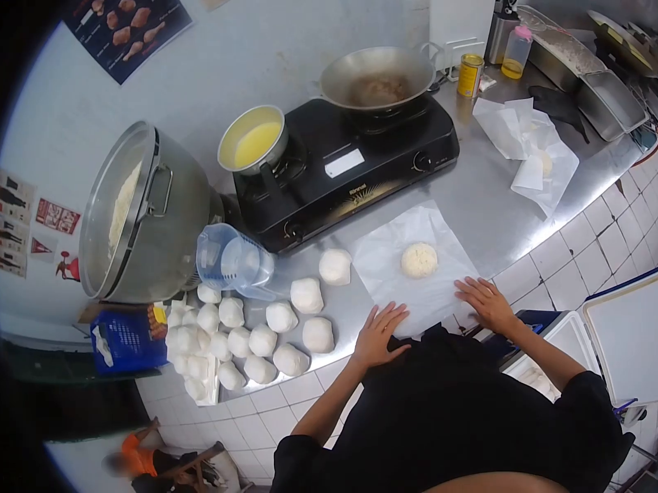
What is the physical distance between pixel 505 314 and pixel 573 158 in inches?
20.95

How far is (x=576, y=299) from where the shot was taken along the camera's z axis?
36.48 inches

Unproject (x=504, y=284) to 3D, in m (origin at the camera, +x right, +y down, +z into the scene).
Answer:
(0.967, 0.219, 1.150)

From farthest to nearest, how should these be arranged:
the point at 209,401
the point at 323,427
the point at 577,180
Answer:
the point at 209,401, the point at 577,180, the point at 323,427

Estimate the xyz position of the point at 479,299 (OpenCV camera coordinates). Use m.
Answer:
(0.312, 0.115, 0.453)

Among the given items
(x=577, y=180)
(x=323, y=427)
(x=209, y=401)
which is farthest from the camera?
(x=209, y=401)

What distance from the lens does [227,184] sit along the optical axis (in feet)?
2.778

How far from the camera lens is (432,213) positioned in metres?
0.546

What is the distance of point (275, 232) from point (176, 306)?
1.668ft

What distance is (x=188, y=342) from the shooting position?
0.637 metres

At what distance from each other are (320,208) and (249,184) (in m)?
0.203

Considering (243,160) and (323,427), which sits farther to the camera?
(243,160)

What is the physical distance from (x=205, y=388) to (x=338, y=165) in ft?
2.635

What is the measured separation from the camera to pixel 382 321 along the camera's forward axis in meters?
0.541

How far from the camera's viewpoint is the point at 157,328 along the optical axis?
59.91 inches

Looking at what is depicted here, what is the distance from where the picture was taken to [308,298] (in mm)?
580

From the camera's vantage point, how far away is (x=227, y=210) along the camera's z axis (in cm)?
78.9

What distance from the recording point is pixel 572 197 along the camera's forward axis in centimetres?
43.7

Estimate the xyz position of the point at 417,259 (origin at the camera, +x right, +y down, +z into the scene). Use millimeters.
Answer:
(192, 28, 529)

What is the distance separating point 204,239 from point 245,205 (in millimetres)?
135

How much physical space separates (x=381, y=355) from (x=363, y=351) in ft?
0.130

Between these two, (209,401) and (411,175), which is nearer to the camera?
(411,175)

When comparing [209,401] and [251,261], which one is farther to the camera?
[209,401]
